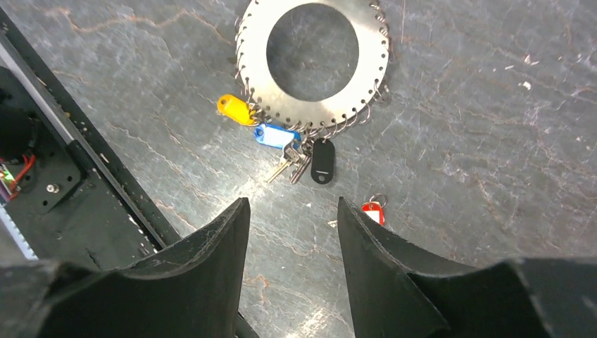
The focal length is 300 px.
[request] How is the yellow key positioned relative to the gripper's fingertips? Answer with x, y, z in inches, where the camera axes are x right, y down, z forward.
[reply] -2.5, -3.3, 6.6
